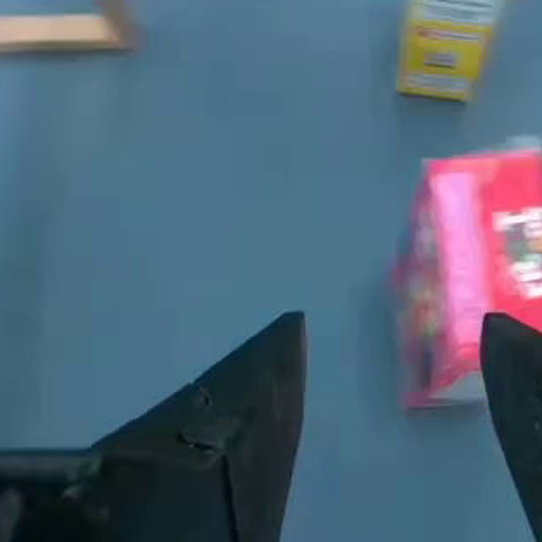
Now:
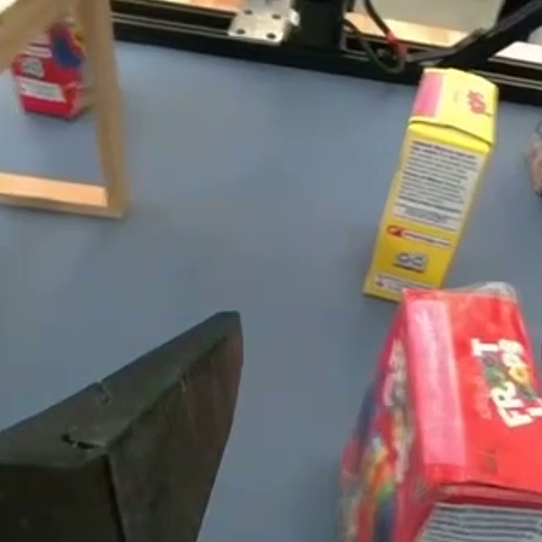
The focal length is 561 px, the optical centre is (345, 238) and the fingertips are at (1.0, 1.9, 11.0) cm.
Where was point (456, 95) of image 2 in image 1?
out of view
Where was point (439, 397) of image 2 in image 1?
[465, 281]
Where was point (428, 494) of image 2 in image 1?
[458, 367]
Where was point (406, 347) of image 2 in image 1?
[435, 221]
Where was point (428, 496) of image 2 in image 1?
[459, 368]
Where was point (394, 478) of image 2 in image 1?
[433, 324]
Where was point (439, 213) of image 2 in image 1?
[466, 9]
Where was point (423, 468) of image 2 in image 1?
[453, 346]
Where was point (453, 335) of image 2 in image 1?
[477, 213]
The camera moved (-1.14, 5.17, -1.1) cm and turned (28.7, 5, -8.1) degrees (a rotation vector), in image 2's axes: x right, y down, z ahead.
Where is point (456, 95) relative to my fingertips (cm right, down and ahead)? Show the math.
Same point in image 1: out of view, so can't triangulate
Depth ≈ 28.7 cm
Right of the camera = (x − centre x) × depth ÷ focal length = (456 − 345) × 28.7 ÷ 561 = 5.7 cm
Down from the camera = (y − centre y) × depth ÷ focal length = (95 − 238) × 28.7 ÷ 561 = -7.3 cm
Offset = (right, down, depth) − fingertips = (5.7, -7.3, 28.7) − (1.0, 1.9, 11.0) = (4.7, -9.2, 17.7) cm
Between the fingers? no
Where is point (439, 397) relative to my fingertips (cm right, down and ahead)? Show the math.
Same point in image 1: (465, 281)
Lens distortion: small
Corrected for the turn = (465, 281) rotated by (-28.7, -5, 8.1) degrees = (401, 617)
Parallax in y = 617 − 397 = 220 px
Pixels from centre = 617 − 238 = 379 px
Depth = (focal length × move down − pixels from centre × move ahead) ÷ parallax = (561 × 5.17 − 379 × (-1.1)) ÷ 220 = (2900.37 − (-416.9)) ÷ 220 = 3317.27 ÷ 220 = 15.1 cm
Right of the camera = (x − centre x) × depth ÷ focal length = (439 − 345) × 15.1 ÷ 561 = 2.5 cm
Down from the camera = (y − centre y) × depth ÷ focal length = (397 − 238) × 15.1 ÷ 561 = 4.3 cm
Offset = (right, down, depth) − fingertips = (2.5, 4.3, 15.1) − (1.0, 1.9, 11.0) = (1.5, 2.4, 4.1) cm
Between the fingers? no
